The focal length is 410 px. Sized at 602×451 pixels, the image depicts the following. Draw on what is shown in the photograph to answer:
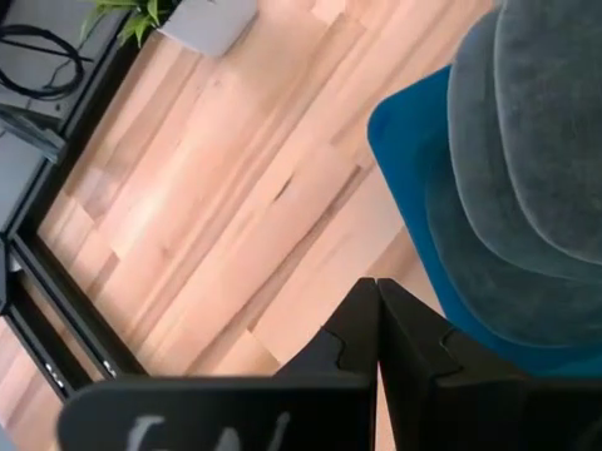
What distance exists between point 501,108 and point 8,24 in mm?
2413

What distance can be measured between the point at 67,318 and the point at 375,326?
397mm

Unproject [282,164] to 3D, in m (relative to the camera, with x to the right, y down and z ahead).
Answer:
(-0.013, -0.048, 0.321)

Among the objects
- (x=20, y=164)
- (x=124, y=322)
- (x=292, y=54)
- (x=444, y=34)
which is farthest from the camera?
(x=20, y=164)

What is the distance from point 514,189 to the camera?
6.57 inches

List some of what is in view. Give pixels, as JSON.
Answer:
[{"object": "bin", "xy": [419, 149]}]

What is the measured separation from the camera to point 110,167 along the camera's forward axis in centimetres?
40.3

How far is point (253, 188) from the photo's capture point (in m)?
0.33

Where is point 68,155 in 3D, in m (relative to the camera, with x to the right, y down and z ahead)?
(-0.224, -0.067, 0.414)

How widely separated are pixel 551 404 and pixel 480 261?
197 millimetres

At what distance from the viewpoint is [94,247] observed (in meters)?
0.41

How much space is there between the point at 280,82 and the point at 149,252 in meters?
0.19

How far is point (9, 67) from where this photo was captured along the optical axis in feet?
6.14

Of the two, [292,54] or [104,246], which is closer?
[292,54]

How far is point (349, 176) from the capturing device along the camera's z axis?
11.67 inches

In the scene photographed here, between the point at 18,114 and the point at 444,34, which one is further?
the point at 18,114

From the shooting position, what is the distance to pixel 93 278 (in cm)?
40.8

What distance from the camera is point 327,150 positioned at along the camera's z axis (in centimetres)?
30.4
